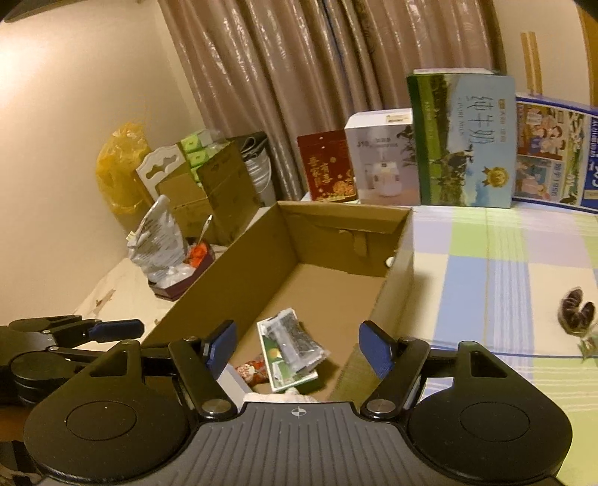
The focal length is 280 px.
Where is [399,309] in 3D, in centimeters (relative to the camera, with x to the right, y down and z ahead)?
(12.6, 6.2, 33.0)

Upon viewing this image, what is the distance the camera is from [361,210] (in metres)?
0.365

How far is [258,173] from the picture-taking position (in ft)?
4.900

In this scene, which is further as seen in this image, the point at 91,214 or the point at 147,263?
the point at 91,214

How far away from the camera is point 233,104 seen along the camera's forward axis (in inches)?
62.49

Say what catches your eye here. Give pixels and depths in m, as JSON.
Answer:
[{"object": "green-and-white carton", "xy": [280, 359], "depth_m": 0.332}, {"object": "open cardboard box", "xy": [400, 258], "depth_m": 0.289}, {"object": "red wrapper", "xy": [252, 372], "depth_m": 0.338}]

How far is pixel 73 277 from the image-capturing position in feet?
3.853

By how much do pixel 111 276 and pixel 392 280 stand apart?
157.0 centimetres

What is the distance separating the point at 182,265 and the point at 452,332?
0.989 meters

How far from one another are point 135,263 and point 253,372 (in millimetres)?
905

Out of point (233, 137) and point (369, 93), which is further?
point (233, 137)

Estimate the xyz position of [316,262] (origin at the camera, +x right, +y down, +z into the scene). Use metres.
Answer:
(0.032, 0.005, 0.488)

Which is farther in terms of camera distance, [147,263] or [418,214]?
[147,263]

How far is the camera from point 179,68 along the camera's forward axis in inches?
59.13

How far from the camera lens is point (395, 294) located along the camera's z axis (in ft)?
0.964

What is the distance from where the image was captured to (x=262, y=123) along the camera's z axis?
1.513 meters

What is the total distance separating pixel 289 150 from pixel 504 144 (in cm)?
136.2

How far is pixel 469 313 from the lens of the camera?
1.087 feet
